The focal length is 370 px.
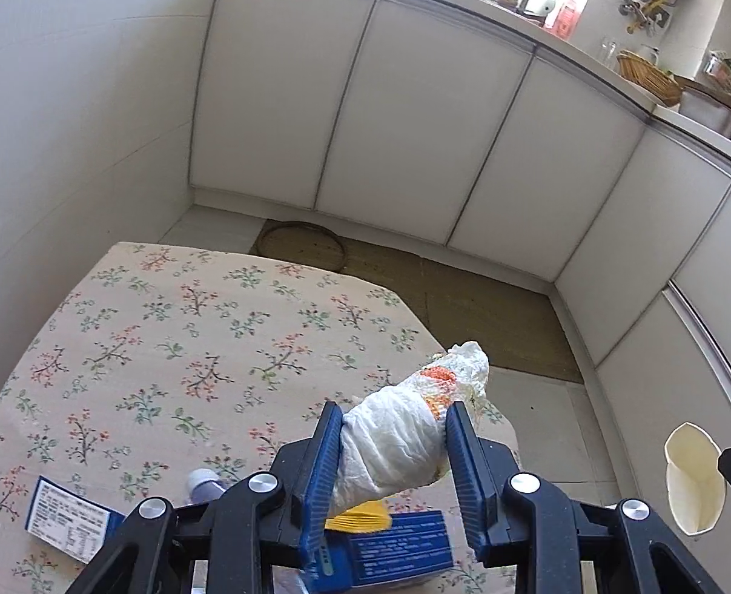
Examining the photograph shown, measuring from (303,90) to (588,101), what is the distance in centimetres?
73.8

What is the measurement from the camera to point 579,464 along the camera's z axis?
2.308 ft

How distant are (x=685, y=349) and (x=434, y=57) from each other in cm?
86.7

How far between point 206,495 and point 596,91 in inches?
44.30

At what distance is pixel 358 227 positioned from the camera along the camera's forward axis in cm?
109.8

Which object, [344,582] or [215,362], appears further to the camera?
[215,362]

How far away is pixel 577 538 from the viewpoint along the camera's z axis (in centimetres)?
5.1

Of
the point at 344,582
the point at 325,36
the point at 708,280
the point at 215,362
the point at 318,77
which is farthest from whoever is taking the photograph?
the point at 318,77

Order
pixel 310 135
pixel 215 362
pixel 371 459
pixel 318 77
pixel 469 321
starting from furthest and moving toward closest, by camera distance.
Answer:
pixel 469 321 → pixel 310 135 → pixel 318 77 → pixel 215 362 → pixel 371 459

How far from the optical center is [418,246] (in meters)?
1.13

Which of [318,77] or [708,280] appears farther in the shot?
[318,77]

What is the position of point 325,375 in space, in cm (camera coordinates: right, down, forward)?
(-4.5, 8.7, 40.7)

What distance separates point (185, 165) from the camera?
0.94 meters

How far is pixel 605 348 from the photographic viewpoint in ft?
2.70

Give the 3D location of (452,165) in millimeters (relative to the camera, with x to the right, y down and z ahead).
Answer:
(223, -351, 931)

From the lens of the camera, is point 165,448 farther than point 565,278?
No

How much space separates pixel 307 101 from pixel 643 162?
917 millimetres

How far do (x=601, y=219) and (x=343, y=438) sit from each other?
3.700 feet

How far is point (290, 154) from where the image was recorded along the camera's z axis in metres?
0.94

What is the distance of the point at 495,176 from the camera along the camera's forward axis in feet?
3.08

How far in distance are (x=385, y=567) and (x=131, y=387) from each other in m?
0.30

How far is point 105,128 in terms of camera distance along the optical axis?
1.717ft

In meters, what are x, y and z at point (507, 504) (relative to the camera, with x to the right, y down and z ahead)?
(0.030, 0.045, 0.067)
